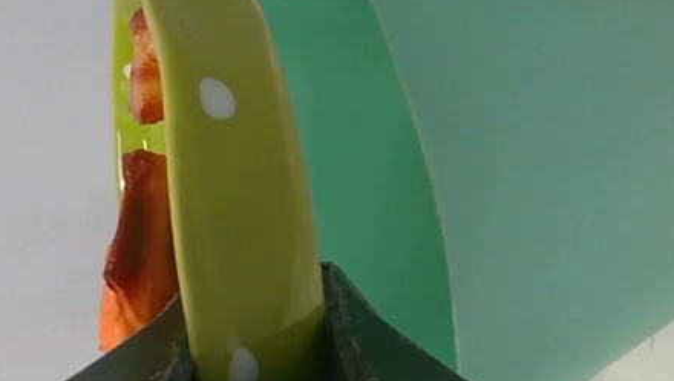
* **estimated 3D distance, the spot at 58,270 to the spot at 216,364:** 22 inches
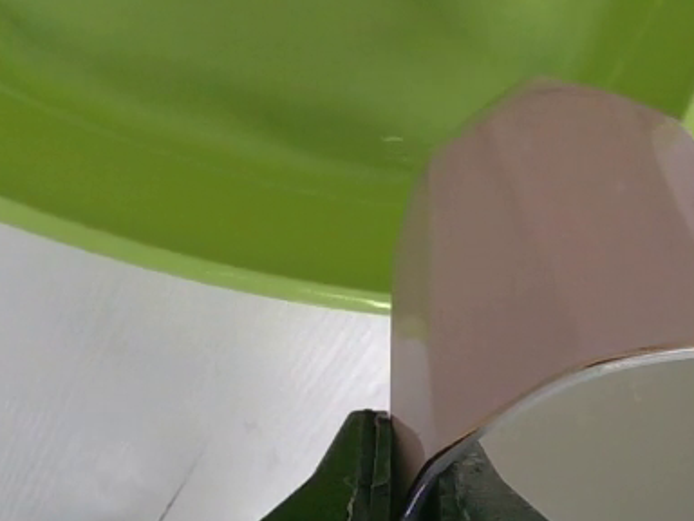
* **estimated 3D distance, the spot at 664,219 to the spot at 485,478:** 2 inches
